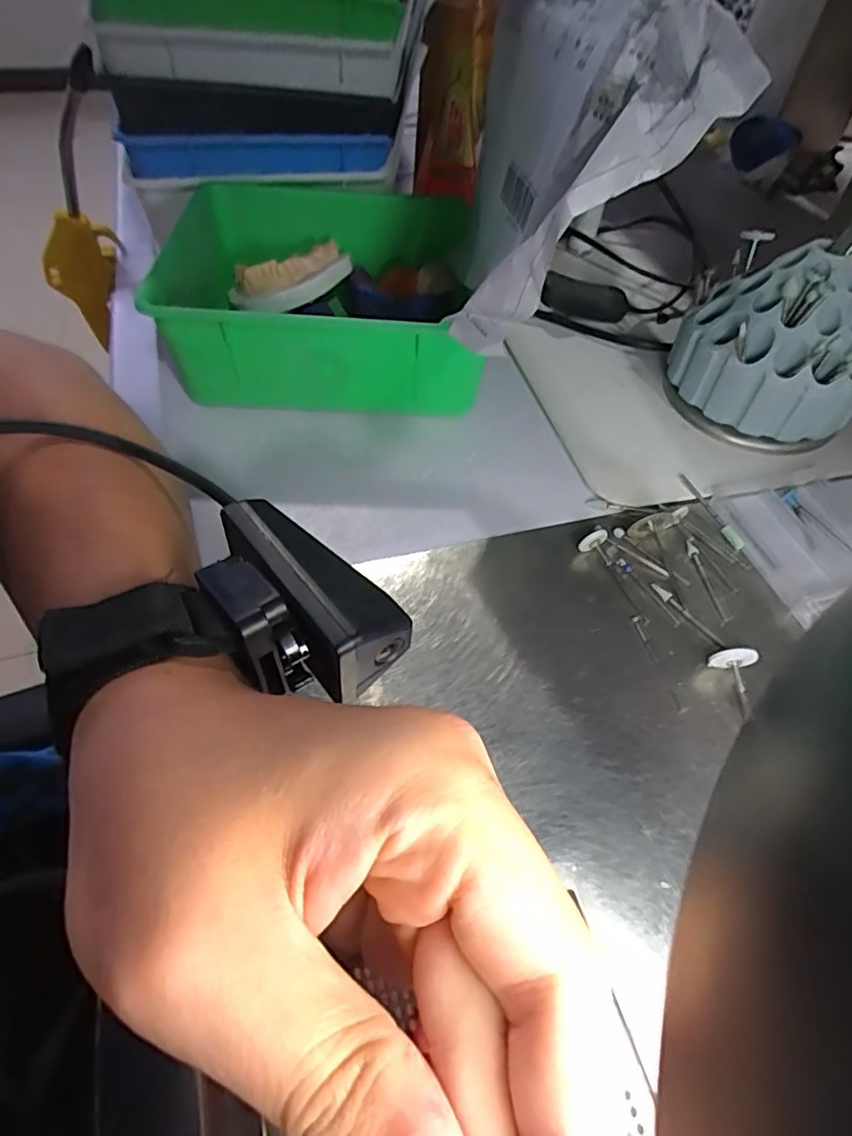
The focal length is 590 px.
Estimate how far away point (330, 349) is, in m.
0.315
